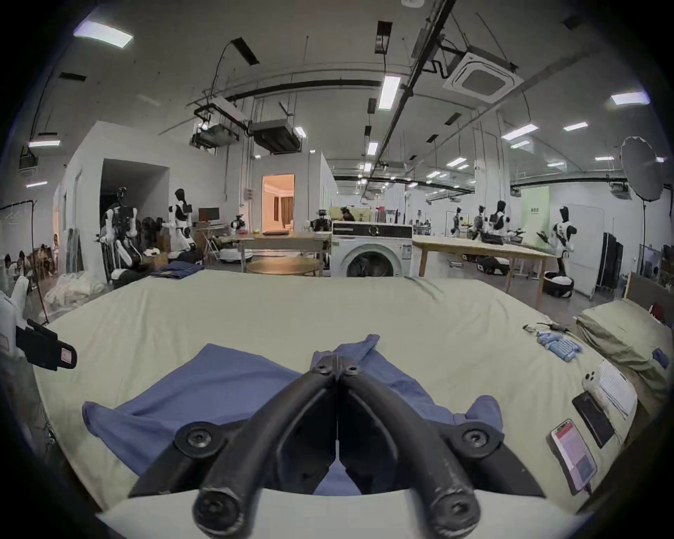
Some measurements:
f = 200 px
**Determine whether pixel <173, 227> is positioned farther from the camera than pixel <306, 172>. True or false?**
false

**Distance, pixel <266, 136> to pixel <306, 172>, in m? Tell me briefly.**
Somewhere around 1.77m.

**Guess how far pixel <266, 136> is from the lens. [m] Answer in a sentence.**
Its depth is about 4.45m.

